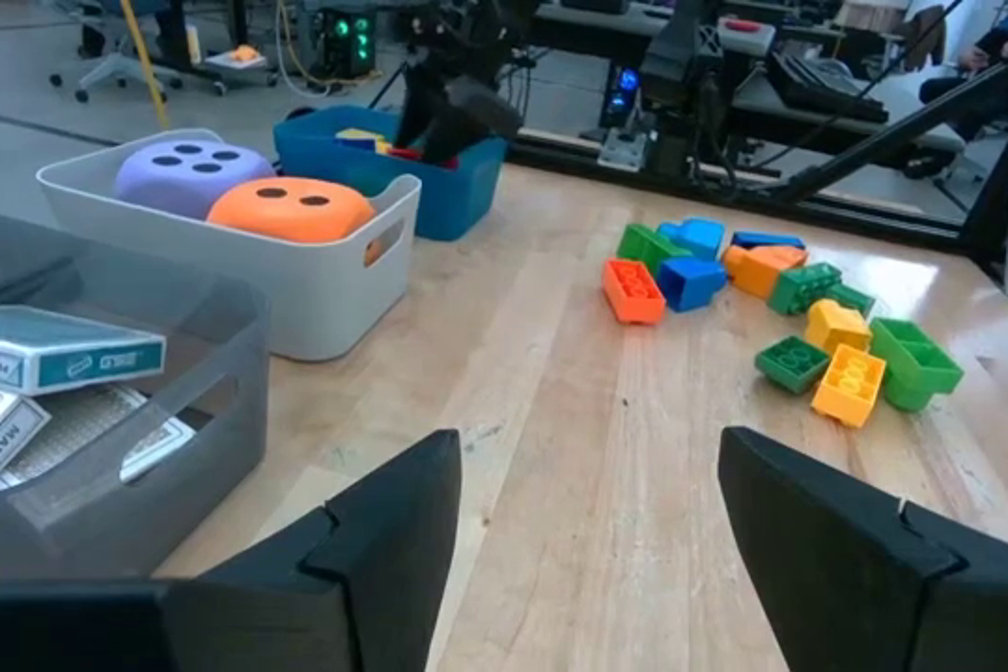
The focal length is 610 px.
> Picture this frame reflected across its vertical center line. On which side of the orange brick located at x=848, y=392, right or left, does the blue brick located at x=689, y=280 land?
Right.
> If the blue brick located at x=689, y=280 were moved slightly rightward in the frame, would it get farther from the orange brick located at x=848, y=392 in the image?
No.
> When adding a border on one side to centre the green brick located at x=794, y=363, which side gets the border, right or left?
Right.
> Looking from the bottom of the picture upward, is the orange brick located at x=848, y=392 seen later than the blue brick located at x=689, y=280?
No.
